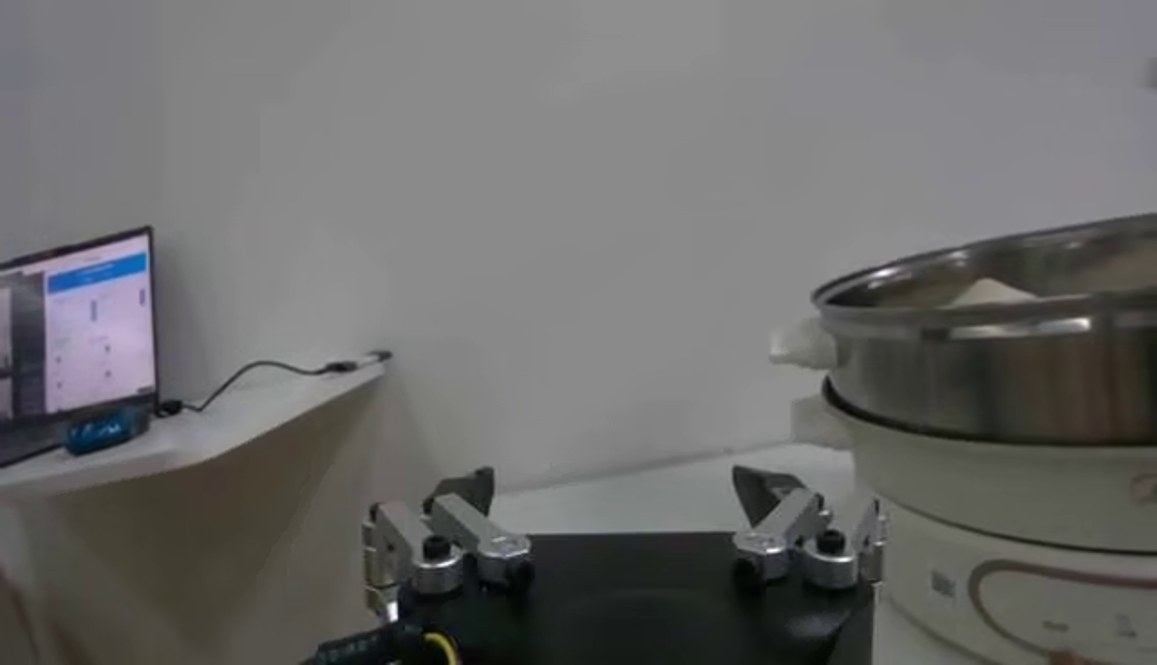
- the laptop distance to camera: 0.800 m
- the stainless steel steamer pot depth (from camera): 0.271 m
